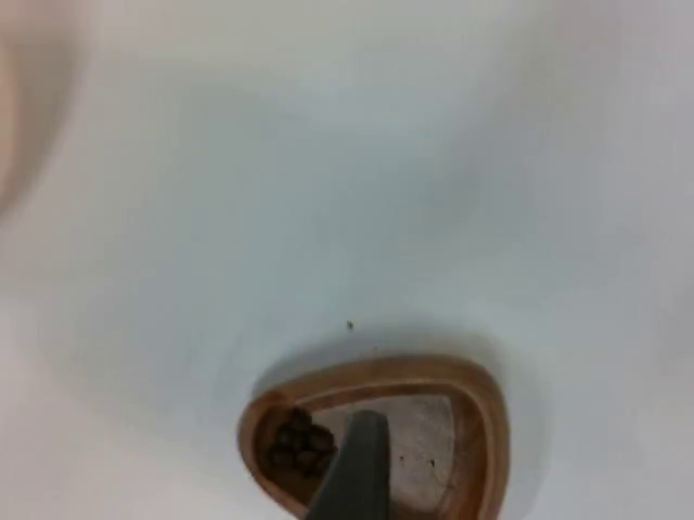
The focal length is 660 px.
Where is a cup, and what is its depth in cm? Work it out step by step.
Pixel: (477, 412)
Edges: (239, 437), (508, 437)
Apparent span = 508 − 239 = 269 px
Actual span ≈ 9.6 cm
Distance = focal length × actual span / apparent span = 660 × 9.6 / 269 = 23.6 cm
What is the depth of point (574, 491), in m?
0.246
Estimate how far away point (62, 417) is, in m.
0.265
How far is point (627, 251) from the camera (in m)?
0.242
